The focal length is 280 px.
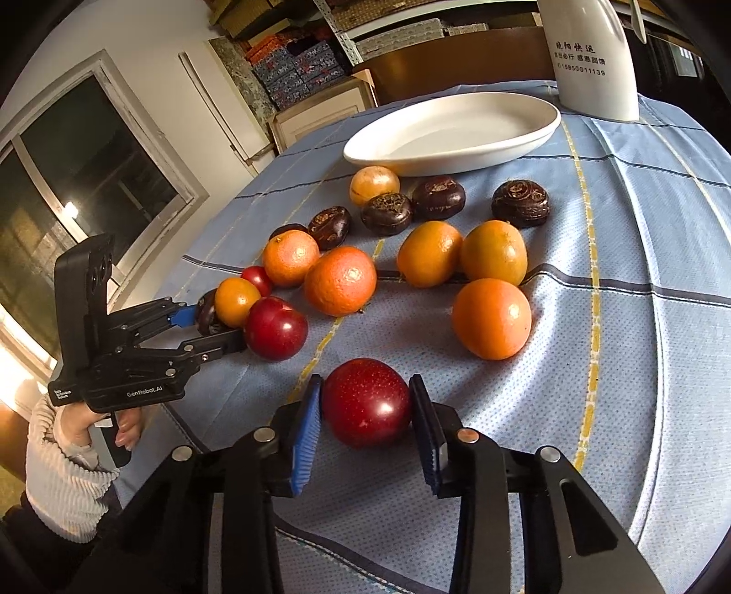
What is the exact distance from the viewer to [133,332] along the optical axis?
177 millimetres

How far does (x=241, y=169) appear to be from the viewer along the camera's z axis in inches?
50.02

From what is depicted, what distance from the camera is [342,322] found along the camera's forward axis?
0.179 m

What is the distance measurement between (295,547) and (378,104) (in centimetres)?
138.1

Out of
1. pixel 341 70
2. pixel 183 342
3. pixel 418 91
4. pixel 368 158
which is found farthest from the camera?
pixel 341 70

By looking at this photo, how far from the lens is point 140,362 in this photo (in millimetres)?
141

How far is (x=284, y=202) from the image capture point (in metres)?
0.370

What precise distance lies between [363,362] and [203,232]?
20.24 inches

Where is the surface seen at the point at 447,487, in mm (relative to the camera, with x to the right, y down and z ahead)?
(21, 46, 61)

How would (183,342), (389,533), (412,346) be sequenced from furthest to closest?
1. (183,342)
2. (412,346)
3. (389,533)

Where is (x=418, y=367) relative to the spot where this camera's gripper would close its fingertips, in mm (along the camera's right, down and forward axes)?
(24, -9, 8)

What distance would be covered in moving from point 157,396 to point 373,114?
0.658m

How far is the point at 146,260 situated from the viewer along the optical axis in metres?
0.975

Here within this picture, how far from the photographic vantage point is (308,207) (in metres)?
0.318

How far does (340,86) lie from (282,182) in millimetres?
970

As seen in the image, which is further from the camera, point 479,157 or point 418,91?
point 418,91

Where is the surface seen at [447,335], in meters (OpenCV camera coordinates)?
(0.041, 0.012, 0.141)

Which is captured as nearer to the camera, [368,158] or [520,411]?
[520,411]

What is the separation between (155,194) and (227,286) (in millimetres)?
1366

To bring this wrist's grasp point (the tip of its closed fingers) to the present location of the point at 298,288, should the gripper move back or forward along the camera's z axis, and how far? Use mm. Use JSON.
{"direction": "forward", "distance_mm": 93}

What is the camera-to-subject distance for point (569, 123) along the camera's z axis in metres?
0.229

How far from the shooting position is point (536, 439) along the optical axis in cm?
9.1

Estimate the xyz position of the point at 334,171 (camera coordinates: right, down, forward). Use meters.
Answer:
(-0.047, -0.199, 0.364)

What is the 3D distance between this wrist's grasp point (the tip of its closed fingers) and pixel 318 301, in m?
0.062

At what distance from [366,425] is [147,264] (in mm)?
1335

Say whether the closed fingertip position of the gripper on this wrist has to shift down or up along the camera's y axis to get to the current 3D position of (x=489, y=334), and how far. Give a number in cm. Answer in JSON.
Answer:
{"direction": "up", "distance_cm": 2.7}

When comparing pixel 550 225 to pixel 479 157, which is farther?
pixel 479 157
